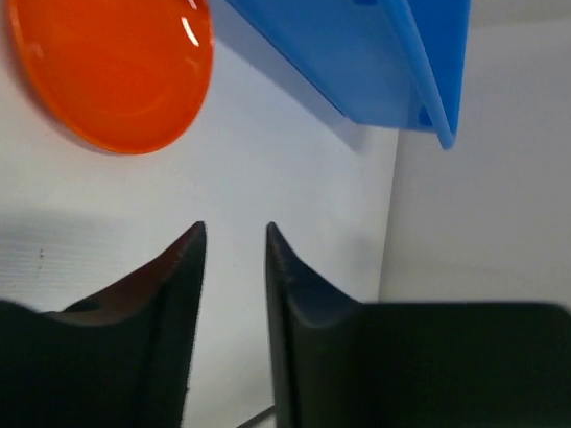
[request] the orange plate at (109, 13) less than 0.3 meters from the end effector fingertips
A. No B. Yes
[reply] B
